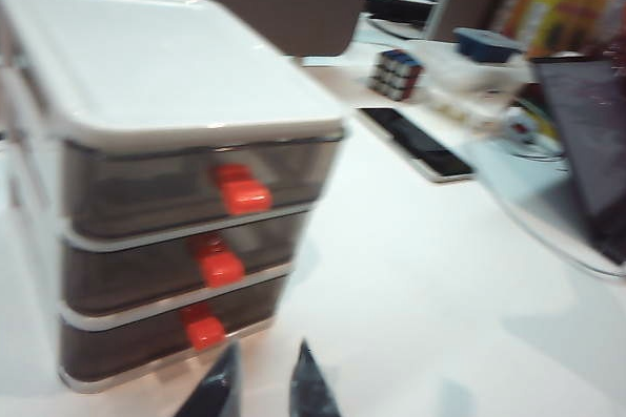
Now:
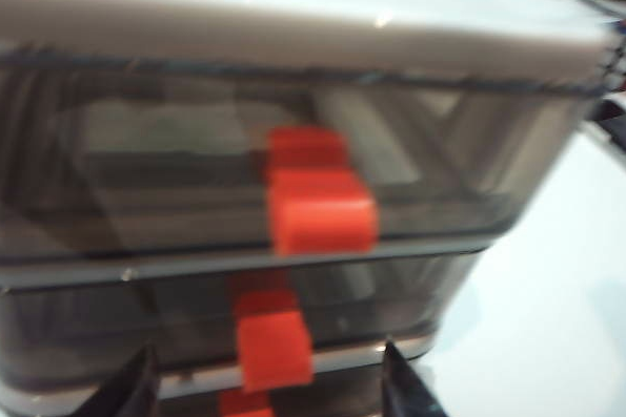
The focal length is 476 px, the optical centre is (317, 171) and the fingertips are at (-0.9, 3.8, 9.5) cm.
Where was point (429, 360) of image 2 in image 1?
[293, 282]
